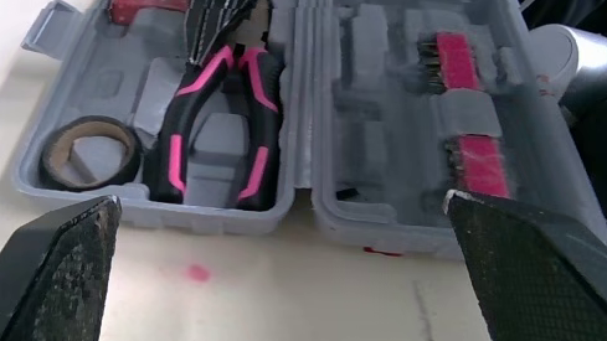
Side to side, the width of the black tape roll is about four centimetres.
From the black tape roll at (87,127) to the tool case at (364,135) it is thirteen centimetres.
